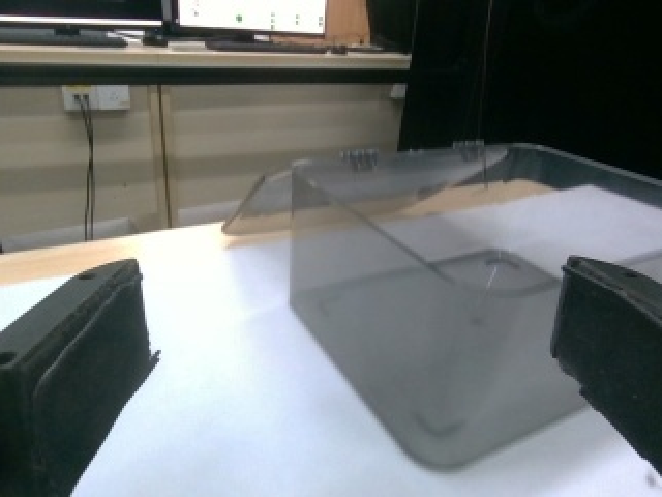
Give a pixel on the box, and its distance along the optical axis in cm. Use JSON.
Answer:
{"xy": [443, 319], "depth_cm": 17.9}

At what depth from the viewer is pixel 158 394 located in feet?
0.757

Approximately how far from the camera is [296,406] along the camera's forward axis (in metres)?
0.233

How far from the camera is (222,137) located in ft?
4.854

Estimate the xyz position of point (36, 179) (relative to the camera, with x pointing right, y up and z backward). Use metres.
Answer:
(-0.826, 0.194, -1.205)

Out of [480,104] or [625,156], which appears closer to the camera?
[625,156]

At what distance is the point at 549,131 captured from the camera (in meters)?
1.376

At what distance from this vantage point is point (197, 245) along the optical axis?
0.415m

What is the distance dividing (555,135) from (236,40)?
113.7 cm

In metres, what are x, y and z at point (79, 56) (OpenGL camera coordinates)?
(-0.648, 0.493, -1.114)

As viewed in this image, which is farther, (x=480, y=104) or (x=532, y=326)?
(x=480, y=104)

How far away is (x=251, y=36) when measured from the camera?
5.466ft

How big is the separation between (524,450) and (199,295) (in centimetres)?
21.7

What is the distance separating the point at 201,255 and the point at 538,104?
52.20 inches

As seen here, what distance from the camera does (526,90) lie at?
139.9cm

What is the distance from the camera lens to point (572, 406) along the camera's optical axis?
24.6 centimetres

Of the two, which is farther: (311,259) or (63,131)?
(63,131)

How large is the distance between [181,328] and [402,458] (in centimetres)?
15.2
